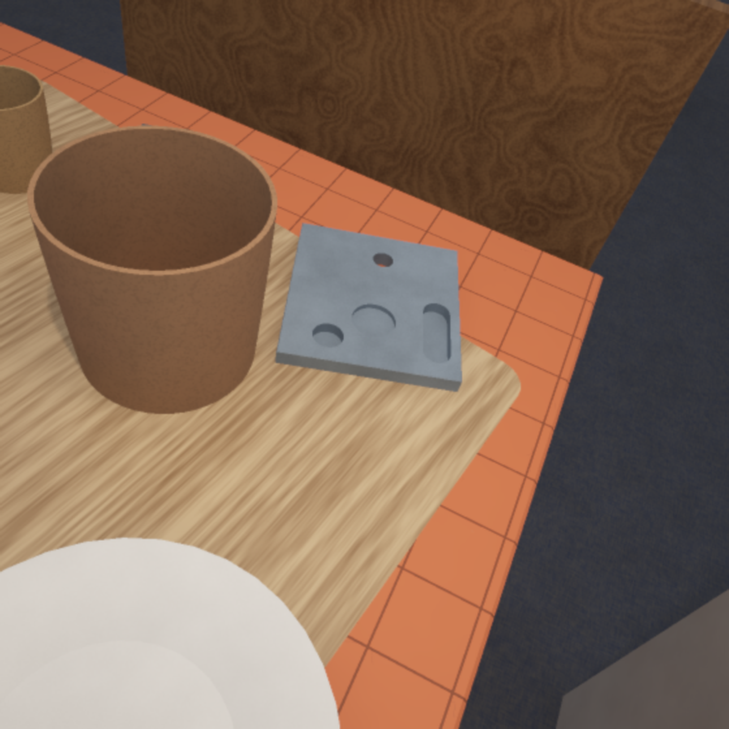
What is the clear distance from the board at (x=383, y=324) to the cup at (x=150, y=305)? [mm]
11 mm
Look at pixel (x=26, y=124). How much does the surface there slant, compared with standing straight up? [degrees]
2°
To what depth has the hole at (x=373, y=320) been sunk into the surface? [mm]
3 mm
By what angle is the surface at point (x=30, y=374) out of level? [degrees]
0°
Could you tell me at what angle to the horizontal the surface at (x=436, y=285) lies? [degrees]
0°
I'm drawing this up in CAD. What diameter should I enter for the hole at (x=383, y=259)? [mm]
13 mm
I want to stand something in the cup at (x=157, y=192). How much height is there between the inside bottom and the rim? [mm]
88 mm
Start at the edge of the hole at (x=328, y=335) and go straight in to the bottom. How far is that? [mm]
7 mm
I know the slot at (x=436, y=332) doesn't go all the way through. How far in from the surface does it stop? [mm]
7 mm
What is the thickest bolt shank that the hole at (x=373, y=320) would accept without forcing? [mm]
25 mm
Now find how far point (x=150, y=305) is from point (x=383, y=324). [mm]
150 mm
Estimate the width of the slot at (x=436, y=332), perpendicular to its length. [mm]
16 mm
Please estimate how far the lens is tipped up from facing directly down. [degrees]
41°
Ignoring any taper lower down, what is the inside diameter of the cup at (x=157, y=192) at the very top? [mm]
93 mm
